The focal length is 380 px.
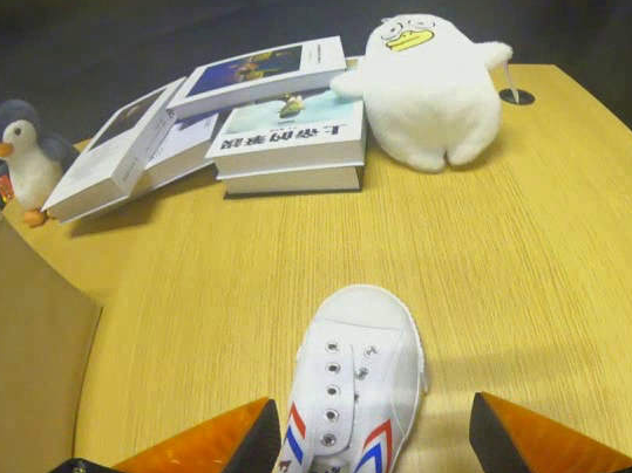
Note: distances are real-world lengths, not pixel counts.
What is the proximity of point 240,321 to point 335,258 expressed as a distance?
0.11 meters

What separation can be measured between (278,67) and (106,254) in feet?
1.18

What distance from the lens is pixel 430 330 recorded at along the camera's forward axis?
0.913ft

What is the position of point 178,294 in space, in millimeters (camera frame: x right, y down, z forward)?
(-141, 65, 369)

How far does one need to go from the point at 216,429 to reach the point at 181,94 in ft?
1.71

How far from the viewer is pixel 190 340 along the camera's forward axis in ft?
1.08

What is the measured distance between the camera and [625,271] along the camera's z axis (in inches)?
10.07

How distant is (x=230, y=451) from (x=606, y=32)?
82.6 centimetres

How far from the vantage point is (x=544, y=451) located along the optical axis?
0.08m

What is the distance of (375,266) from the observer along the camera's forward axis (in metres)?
0.33

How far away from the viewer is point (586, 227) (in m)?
0.30

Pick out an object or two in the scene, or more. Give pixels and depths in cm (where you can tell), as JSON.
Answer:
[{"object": "white shoe", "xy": [351, 417], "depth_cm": 20.0}, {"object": "wooden table", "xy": [550, 288], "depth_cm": 27.0}, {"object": "penguin plush", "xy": [22, 153]}, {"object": "white duck plush", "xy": [427, 89], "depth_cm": 33.3}]

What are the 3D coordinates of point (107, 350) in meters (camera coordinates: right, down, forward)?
(-0.223, 0.130, 0.343)

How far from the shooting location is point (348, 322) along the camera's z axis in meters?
0.25

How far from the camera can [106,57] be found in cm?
67.7

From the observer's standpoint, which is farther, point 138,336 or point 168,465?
point 138,336

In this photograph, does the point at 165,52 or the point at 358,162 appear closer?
the point at 358,162

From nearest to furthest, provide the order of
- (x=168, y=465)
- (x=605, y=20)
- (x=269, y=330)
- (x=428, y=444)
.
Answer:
(x=168, y=465), (x=428, y=444), (x=269, y=330), (x=605, y=20)
